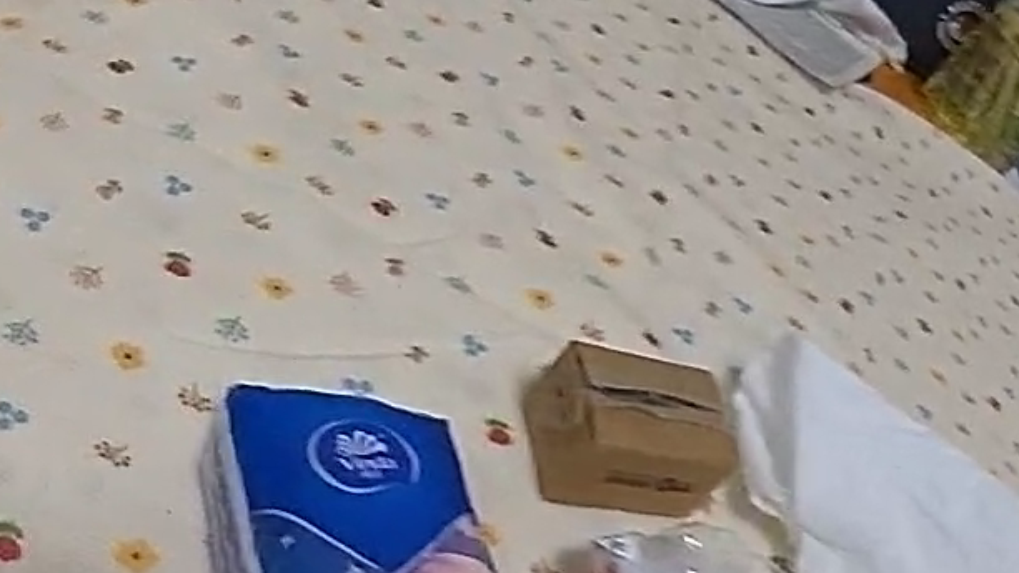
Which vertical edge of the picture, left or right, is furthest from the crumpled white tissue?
Left.
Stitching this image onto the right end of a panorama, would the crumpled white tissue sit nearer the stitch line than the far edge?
No.
